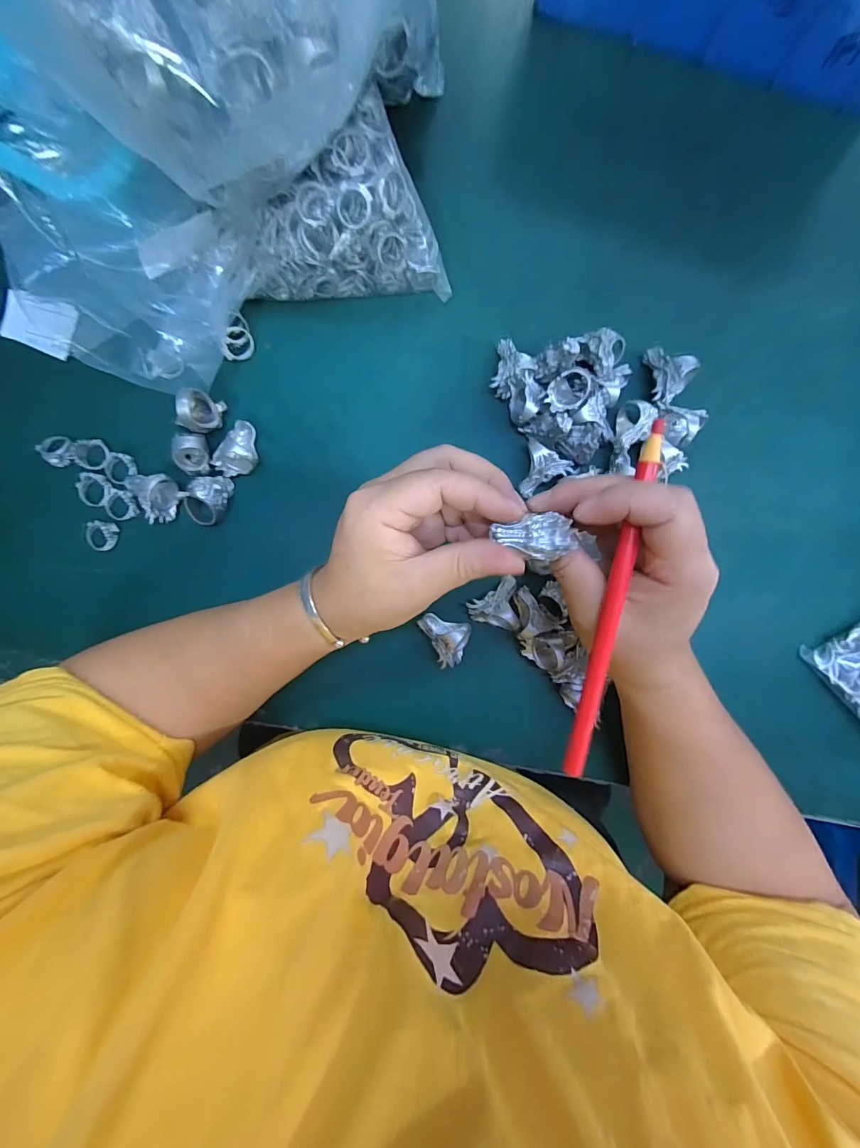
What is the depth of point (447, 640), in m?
0.28
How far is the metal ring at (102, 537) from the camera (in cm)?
30.4
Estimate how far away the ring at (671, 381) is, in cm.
30.4
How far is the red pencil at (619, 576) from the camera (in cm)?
19.7
